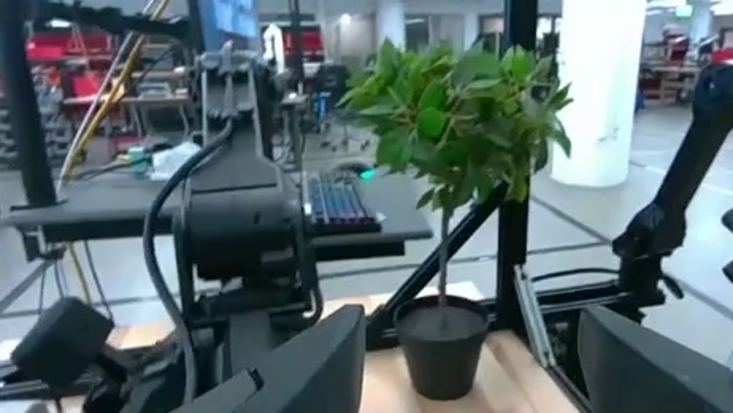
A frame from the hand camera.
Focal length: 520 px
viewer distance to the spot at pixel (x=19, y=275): 3.237 m
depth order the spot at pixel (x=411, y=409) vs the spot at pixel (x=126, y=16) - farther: The spot at pixel (x=126, y=16)
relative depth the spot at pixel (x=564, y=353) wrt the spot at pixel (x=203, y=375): 0.424 m
